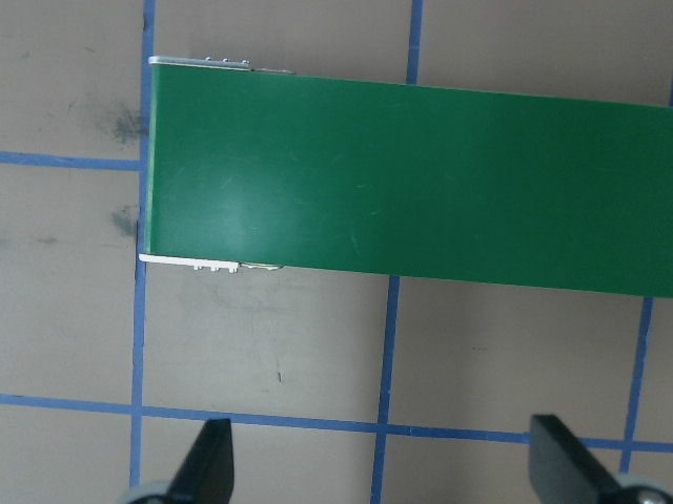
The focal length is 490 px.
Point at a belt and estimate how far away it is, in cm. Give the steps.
Location: (421, 179)
Endpoints: (404, 275), (420, 86)
Size in pixels = √((420 − 404)² + (275 − 86)²) = 190 px
Real size ≈ 14.7 cm
Distance = focal length × real size / size in pixels = 490 × 14.7 / 190 = 37.9 cm
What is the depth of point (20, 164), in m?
0.454
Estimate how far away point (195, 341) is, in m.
0.468
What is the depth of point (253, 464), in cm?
47.8
